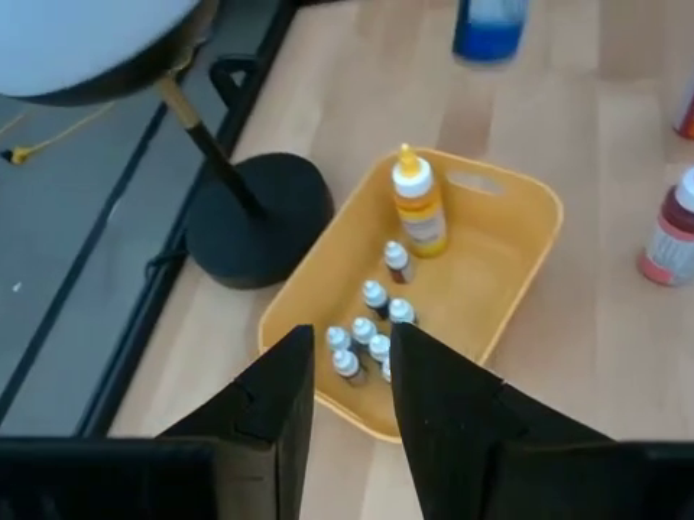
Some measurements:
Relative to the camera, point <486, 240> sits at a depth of 397 mm.
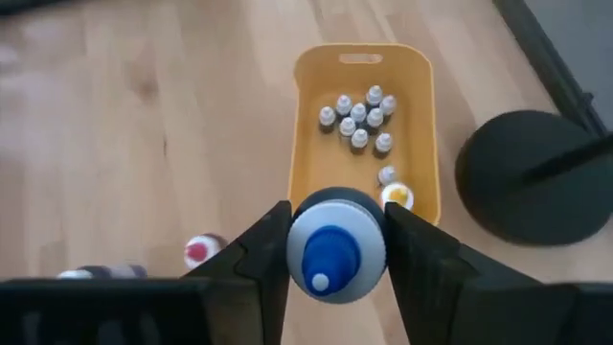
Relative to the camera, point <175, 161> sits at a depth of 389 mm.
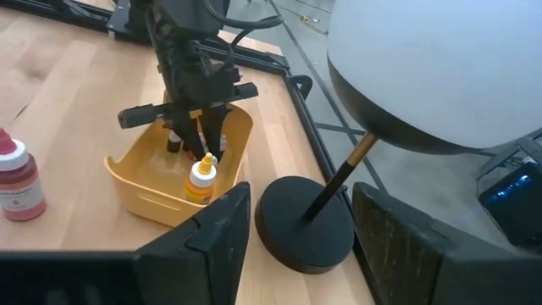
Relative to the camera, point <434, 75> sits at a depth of 190 mm.
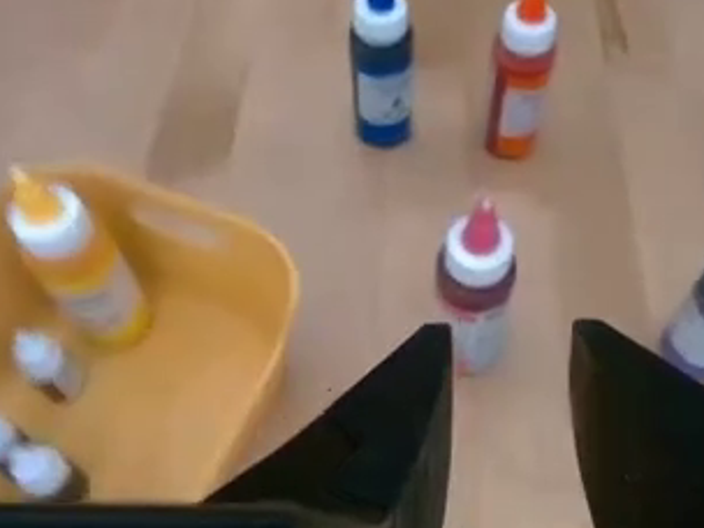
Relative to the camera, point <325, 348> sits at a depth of 384 mm.
